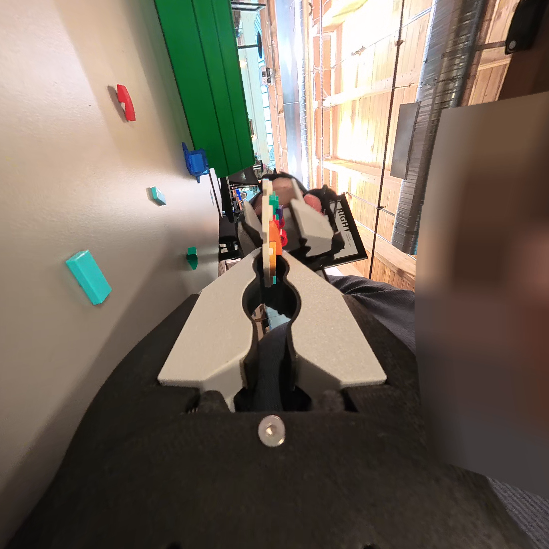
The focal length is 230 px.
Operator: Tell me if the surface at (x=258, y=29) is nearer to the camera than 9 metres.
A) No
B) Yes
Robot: B
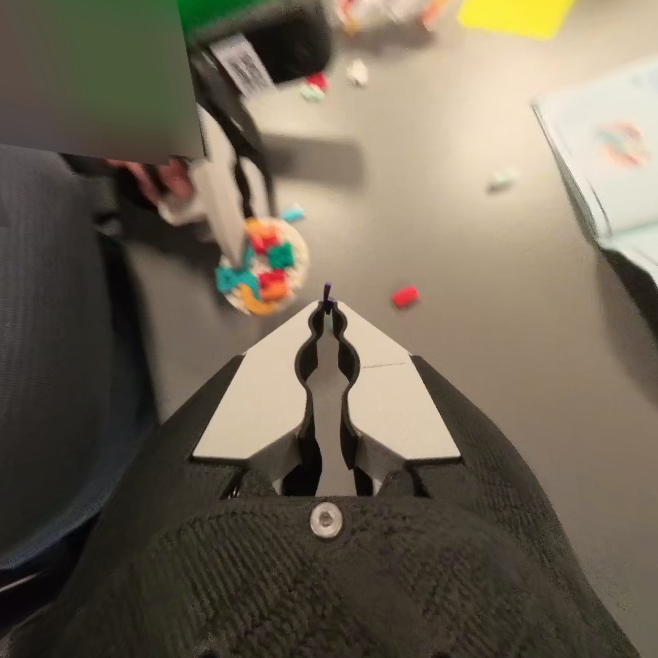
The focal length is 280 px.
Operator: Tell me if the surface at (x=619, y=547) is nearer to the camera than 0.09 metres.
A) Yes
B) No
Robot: B
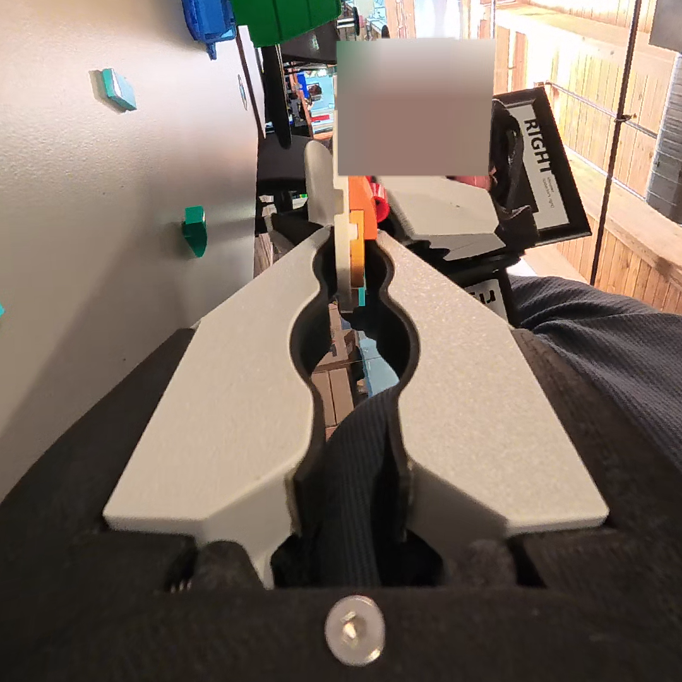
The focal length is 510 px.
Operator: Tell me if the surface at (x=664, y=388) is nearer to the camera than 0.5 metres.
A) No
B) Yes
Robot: B
